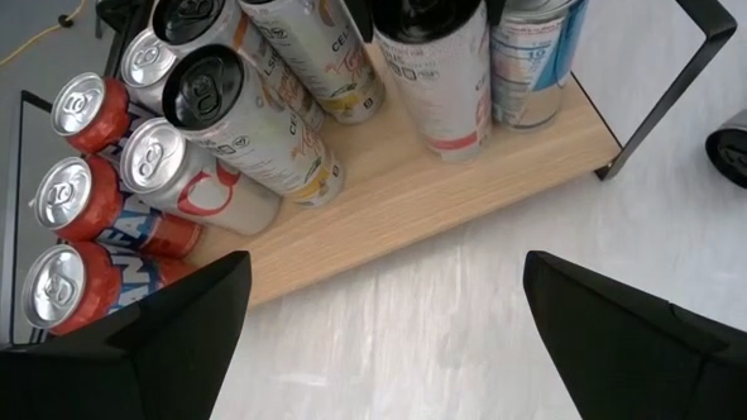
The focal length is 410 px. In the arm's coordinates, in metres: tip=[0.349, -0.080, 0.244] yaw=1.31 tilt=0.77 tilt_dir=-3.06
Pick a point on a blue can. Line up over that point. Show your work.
Blue can: pixel (542, 34)
Spot straight below the gripper: (455, 323)
Gap right in the picture ≈ 0.070 m
Gap up in the picture ≈ 0.135 m
Picture right, in the arm's axes = (cos(yaw), sin(yaw)) = (cos(1.31), sin(1.31)) = (0.258, 0.966)
Picture up, in the arm's axes = (-sin(yaw), cos(yaw)) = (-0.966, 0.258)
Move = gap right × picture right + gap up × picture up = 0.070 × (0.258, 0.966) + 0.135 × (-0.966, 0.258) = (-0.112, 0.102) m
New position = tip + move = (0.349, -0.080) + (-0.112, 0.102) = (0.237, 0.022) m
Length of the move = √((-0.112)² + 0.102²) = 0.151 m
Lined up already (within 0.02 m)? 0.151 ≥ 0.02, so no
